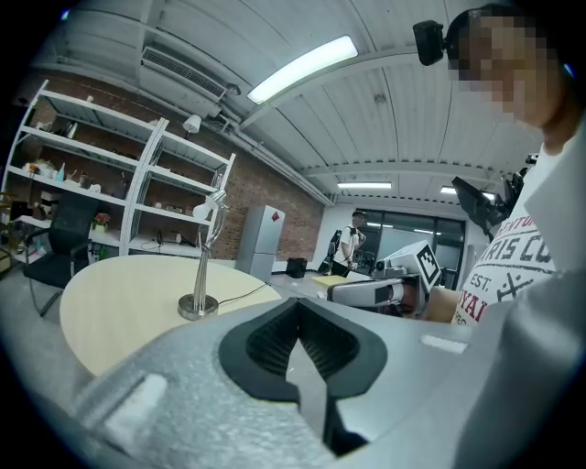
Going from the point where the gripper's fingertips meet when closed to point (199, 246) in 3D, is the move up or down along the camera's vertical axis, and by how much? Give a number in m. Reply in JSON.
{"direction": "down", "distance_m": 0.157}

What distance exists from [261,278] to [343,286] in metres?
2.491

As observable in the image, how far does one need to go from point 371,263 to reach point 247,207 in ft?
12.932

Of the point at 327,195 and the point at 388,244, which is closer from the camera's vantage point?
the point at 388,244

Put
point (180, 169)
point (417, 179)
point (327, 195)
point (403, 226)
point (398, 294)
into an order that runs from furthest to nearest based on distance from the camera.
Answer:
1. point (327, 195)
2. point (403, 226)
3. point (417, 179)
4. point (180, 169)
5. point (398, 294)

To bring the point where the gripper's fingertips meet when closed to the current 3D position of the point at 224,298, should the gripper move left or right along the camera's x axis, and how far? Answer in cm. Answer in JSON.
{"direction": "left", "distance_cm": 32.7}

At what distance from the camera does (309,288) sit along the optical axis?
3.085m

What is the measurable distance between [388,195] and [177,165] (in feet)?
16.139

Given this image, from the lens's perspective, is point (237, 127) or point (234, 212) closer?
point (237, 127)

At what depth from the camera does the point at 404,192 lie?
302.2 cm

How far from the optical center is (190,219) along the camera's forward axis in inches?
54.79

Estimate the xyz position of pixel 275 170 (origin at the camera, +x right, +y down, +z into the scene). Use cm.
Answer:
(-44.4, -145.2, 302.6)

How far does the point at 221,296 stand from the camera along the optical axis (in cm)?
56.5

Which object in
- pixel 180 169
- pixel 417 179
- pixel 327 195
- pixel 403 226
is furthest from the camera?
pixel 327 195

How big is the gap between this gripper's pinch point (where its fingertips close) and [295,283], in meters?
3.286

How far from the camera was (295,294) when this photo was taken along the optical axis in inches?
98.28

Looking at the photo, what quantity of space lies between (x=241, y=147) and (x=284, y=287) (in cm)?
293.3

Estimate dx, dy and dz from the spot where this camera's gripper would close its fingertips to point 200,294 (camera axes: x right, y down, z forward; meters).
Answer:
(-0.330, 0.159, 0.290)

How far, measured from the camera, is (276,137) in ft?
7.627

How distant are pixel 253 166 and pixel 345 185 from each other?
2044mm

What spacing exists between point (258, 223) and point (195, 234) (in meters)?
1.073

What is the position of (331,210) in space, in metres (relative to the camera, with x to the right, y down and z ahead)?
(1.389, -0.844, 4.932)

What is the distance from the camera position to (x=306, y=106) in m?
1.491

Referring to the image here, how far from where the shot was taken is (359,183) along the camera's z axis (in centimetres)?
268.8

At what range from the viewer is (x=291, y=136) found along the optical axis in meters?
2.211

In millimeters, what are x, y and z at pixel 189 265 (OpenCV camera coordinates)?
(-702, 215, 776)

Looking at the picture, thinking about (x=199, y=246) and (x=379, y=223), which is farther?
(x=379, y=223)
